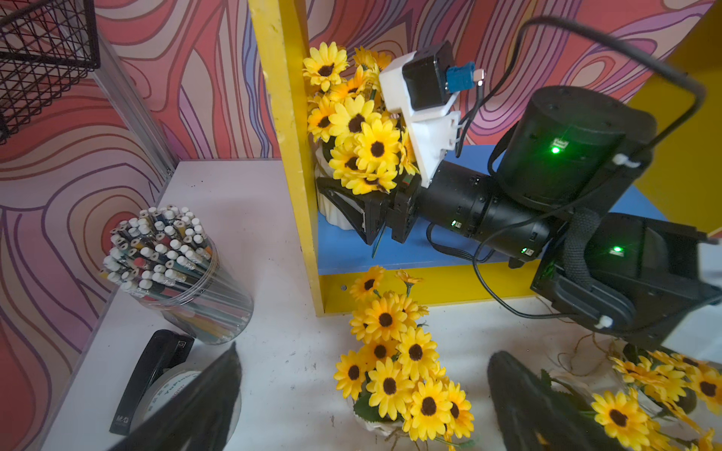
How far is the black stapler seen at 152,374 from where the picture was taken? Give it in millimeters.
296
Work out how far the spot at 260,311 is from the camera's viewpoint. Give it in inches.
15.3
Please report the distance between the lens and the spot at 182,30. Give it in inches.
16.3
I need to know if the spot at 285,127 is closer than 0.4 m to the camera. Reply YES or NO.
YES
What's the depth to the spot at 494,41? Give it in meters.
0.494
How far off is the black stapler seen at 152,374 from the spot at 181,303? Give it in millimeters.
120
